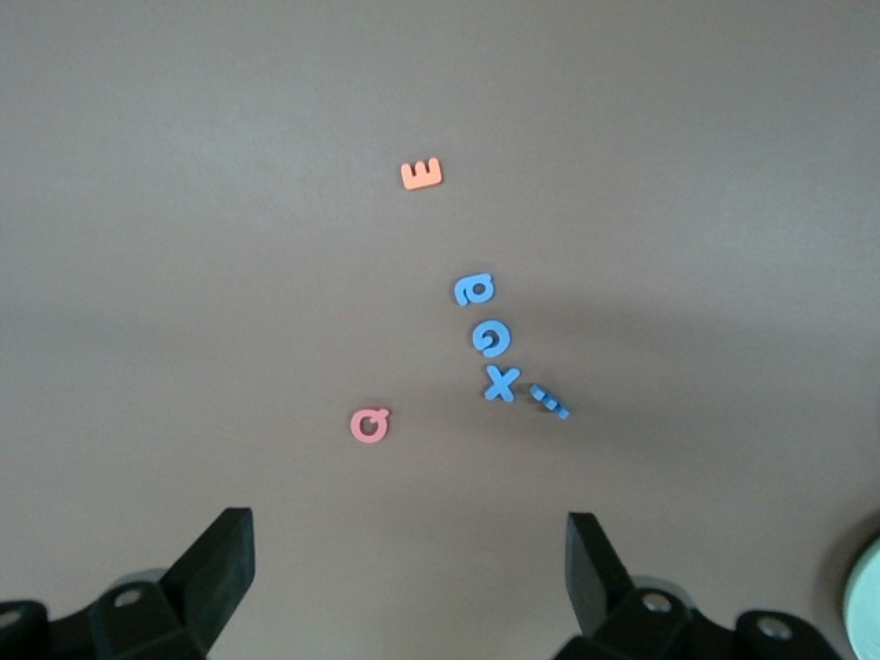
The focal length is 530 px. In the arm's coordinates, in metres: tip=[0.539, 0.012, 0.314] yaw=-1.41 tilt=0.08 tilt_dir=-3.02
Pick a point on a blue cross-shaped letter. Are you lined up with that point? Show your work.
Blue cross-shaped letter: pixel (502, 381)
Spot straight below the gripper: (434, 346)
Offset right in the image ≈ 0.061 m
Offset up in the image ≈ -0.031 m
Image right, in the arm's axes = (cos(yaw), sin(yaw)) = (cos(-1.41), sin(-1.41)) = (0.160, -0.987)
Image up, in the arm's axes = (-sin(yaw), cos(yaw)) = (0.987, 0.160)
Move = offset right × image right + offset up × image up = 0.061 × (0.160, -0.987) + (-0.031) × (0.987, 0.160) = (-0.021, -0.065) m
Target = tip + move = (0.539, 0.012) + (-0.021, -0.065) = (0.518, -0.053) m
Distance to move = √((-0.021)² + (-0.065)²) = 0.068 m
Lined up (within 0.02 m)? 0.068 ≥ 0.02, so no
